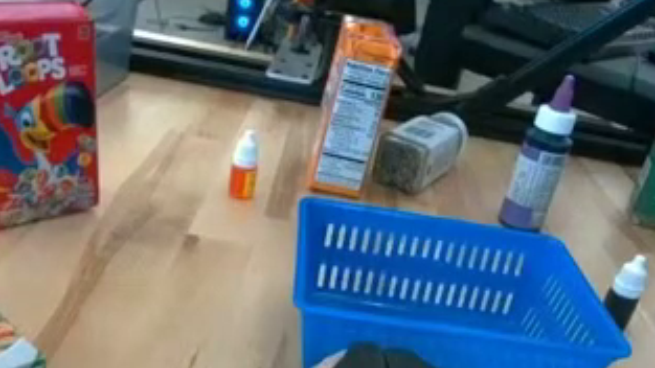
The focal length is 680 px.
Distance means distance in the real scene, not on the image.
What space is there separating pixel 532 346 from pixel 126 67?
0.60m

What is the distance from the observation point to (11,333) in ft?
0.90

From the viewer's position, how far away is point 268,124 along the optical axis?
2.316 feet

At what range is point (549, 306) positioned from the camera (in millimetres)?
409

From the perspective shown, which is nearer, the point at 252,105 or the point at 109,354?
the point at 109,354

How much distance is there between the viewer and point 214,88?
0.79 meters

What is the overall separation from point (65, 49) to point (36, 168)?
0.08 meters

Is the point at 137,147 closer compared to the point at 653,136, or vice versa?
the point at 137,147

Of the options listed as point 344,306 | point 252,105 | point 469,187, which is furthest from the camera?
point 252,105

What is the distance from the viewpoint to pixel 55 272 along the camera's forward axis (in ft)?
1.34

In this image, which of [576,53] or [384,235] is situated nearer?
[384,235]

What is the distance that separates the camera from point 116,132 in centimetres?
62.4

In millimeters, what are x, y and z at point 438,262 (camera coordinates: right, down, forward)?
(72, 52, 439)

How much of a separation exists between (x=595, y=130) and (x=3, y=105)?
670 mm

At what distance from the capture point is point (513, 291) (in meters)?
0.44

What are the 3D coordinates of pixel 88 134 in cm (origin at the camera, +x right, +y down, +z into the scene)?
(-16.0, -3.2, 45.6)

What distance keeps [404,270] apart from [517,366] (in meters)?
0.13

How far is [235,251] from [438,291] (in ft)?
0.47

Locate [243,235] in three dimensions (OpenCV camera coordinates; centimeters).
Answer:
(-6.2, 3.8, 49.5)

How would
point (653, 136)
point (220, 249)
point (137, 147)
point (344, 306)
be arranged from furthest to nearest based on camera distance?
point (653, 136) > point (137, 147) > point (220, 249) > point (344, 306)

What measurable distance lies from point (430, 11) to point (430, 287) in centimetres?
59.1

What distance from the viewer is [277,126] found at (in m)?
0.71

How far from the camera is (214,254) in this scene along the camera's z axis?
1.519ft
